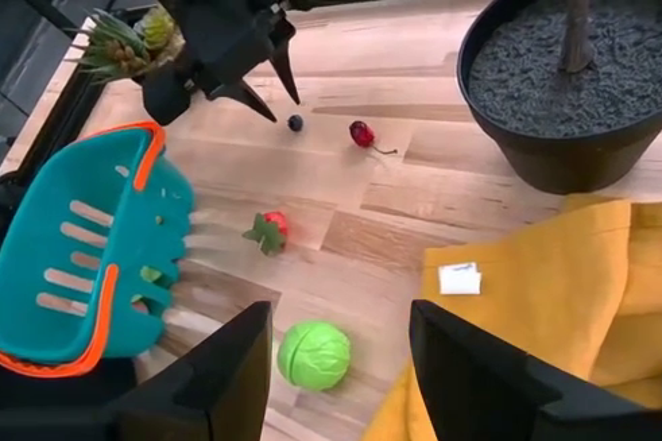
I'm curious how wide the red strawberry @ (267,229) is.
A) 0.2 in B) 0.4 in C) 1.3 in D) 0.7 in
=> C
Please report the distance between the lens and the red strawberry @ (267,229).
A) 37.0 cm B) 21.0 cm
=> A
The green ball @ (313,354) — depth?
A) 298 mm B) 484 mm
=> A
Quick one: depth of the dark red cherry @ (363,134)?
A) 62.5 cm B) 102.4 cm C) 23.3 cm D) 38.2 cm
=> D
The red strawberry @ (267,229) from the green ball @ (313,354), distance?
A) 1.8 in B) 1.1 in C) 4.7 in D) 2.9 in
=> C
